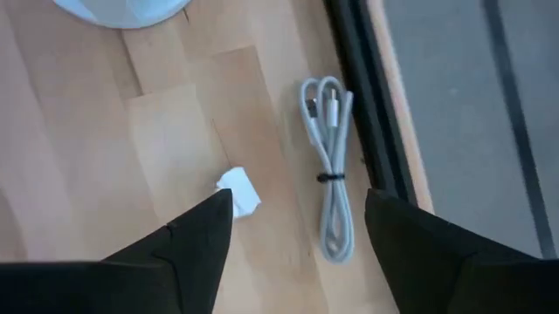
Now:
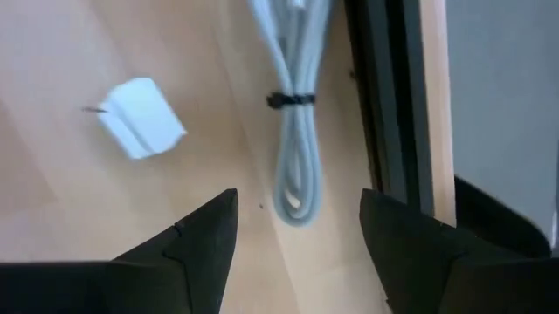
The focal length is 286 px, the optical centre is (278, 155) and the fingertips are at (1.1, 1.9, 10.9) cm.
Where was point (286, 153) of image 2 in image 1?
[328, 212]
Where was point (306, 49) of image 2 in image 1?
[339, 149]
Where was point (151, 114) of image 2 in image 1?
[242, 189]
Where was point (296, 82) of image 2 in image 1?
[334, 167]
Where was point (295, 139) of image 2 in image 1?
[335, 202]
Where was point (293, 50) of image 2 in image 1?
[331, 149]
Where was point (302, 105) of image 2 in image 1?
[338, 180]
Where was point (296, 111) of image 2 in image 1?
[335, 183]
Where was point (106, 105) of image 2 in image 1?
[219, 184]
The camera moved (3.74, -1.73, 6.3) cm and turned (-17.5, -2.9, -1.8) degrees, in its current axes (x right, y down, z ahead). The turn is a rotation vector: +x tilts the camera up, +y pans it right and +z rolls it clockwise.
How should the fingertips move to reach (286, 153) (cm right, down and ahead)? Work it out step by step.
Match in image 1: (328, 212)
Lens distortion: small
Corrected for the turn = (328, 212) rotated by (17.5, 2.9, 1.8) degrees = (342, 126)
Parallax in x = 342 − 286 = 56 px
Pixels from centre = 342 − 278 = 64 px
Depth = (focal length × move right − pixels from centre × move ahead) ÷ parallax = (286 × 3.74 − 64 × 6.3) ÷ 56 = (1069.64 − 403.2) ÷ 56 = 666.44 ÷ 56 = 11.9 cm
Right of the camera = (x − centre x) × depth ÷ focal length = (286 − 278) × 11.9 ÷ 286 = 0.3 cm
Down from the camera = (y − centre y) × depth ÷ focal length = (153 − 155) × 11.9 ÷ 286 = -0.1 cm
Offset = (right, down, depth) − fingertips = (0.3, -0.1, 11.9) − (1.1, 1.9, 10.9) = (-0.8, -2.0, 1.0) cm
Between the fingers? no
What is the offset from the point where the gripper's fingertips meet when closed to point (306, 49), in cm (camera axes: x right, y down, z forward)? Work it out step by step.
Match in image 1: (339, 149)
Lens distortion: small
Corrected for the turn = (339, 149) rotated by (17.5, 2.9, 1.8) degrees = (360, 60)
Parallax in x = 360 − 306 = 54 px
Pixels from centre = 360 − 278 = 82 px
Depth = (focal length × move right − pixels from centre × move ahead) ÷ parallax = (286 × 3.74 − 82 × 6.3) ÷ 54 = (1069.64 − 516.6) ÷ 54 = 553.04 ÷ 54 = 10.2 cm
Right of the camera = (x − centre x) × depth ÷ focal length = (306 − 278) × 10.2 ÷ 286 = 1.0 cm
Down from the camera = (y − centre y) × depth ÷ focal length = (49 − 155) × 10.2 ÷ 286 = -3.8 cm
Offset = (right, down, depth) − fingertips = (1.0, -3.8, 10.2) − (1.1, 1.9, 10.9) = (-0.1, -5.7, -0.7) cm
Between the fingers? no
